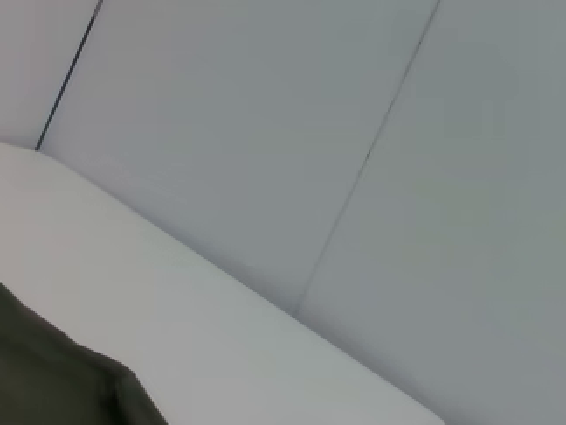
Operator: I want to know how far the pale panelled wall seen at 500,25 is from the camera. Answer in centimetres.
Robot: I'd say 90.8 centimetres.
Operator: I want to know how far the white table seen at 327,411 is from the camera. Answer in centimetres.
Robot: I'd say 75.8 centimetres.
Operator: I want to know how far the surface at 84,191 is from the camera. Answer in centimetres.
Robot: I'd say 107.5 centimetres.
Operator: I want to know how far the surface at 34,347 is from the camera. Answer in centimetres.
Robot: I'd say 62.2 centimetres.
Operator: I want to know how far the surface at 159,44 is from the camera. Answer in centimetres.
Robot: I'd say 110.1 centimetres.
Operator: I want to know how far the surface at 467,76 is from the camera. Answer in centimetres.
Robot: I'd say 92.0 centimetres.
